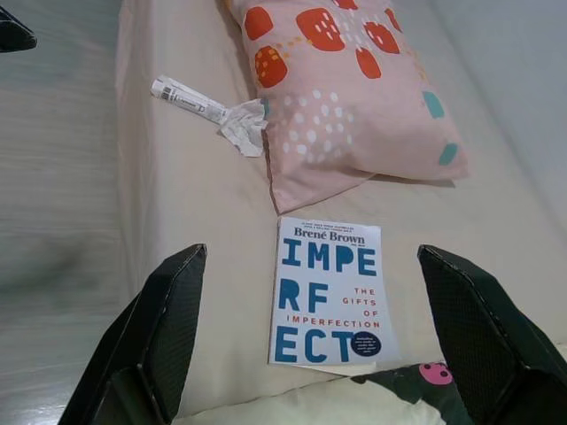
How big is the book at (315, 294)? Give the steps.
True size ≈ 14.7 cm
Edges: (275, 292), (386, 300)
Apparent size = √((386 - 275)² + (300 - 292)²) = 111 px
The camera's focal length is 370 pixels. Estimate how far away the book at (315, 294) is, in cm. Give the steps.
Distance from the camera = focal length · true size / apparent size = 370 · 14.7 / 111 = 49.0 cm
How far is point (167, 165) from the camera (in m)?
0.505
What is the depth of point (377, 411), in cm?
40.4
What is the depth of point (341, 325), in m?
0.455
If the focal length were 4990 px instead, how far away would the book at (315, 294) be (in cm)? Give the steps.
Distance from the camera = focal length · true size / apparent size = 4990 · 14.7 / 111 = 660.8 cm
